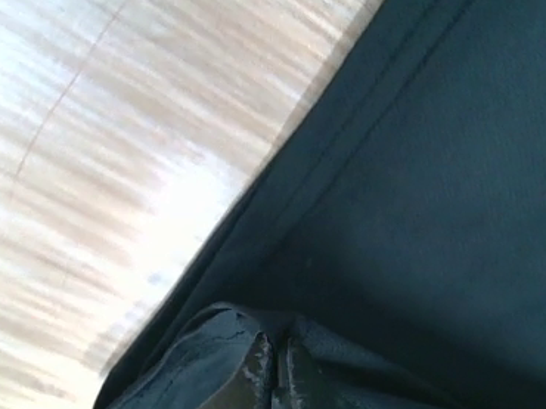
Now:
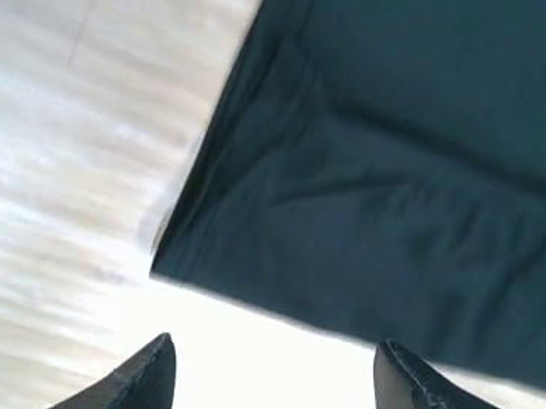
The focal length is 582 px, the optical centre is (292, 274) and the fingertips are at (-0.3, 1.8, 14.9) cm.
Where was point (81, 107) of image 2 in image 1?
[30, 220]
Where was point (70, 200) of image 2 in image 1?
[7, 311]
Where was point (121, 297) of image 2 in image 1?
[60, 408]
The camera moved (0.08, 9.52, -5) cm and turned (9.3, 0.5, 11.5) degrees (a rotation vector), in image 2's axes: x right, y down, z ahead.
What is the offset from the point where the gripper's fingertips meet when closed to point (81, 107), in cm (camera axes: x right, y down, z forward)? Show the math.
Match in image 1: (30, 220)
Lens distortion: small
Corrected for the turn = (30, 220) rotated by (-9.3, -0.5, -11.5) degrees = (26, 368)
Parallax in y = 368 - 107 = 261 px
Pixels from centre = 368 - 274 = 94 px
Depth = (focal length × move down - pixels from centre × move ahead) / parallax = (582 × 9.52 - 94 × (-5)) / 261 = (5540.64 - (-470)) / 261 = 6010.64 / 261 = 23.0 cm
Right of the camera = (x - centre x) × depth / focal length = (81 - 292) × 23.0 / 582 = -8.3 cm
Down from the camera = (y - centre y) × depth / focal length = (107 - 274) × 23.0 / 582 = -6.6 cm
Offset = (right, down, depth) - fingertips = (-8.3, -6.6, 23.0) - (-0.3, 1.8, 14.9) = (-8.0, -8.4, 8.1) cm
Between the fingers? no
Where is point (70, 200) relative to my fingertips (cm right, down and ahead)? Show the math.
Match in image 1: (7, 311)
Lens distortion: small
Corrected for the turn = (7, 311) rotated by (-9.3, -0.5, -11.5) degrees = (15, 467)
Parallax in y = 467 - 200 = 267 px
Pixels from centre = 467 - 274 = 193 px
Depth = (focal length × move down - pixels from centre × move ahead) / parallax = (582 × 9.52 - 193 × (-5)) / 267 = (5540.64 - (-965)) / 267 = 6505.64 / 267 = 24.4 cm
Right of the camera = (x - centre x) × depth / focal length = (70 - 292) × 24.4 / 582 = -9.3 cm
Down from the camera = (y - centre y) × depth / focal length = (200 - 274) × 24.4 / 582 = -3.1 cm
Offset = (right, down, depth) - fingertips = (-9.3, -3.1, 24.4) - (-0.3, 1.8, 14.9) = (-9.0, -4.9, 9.5) cm
Between the fingers? no
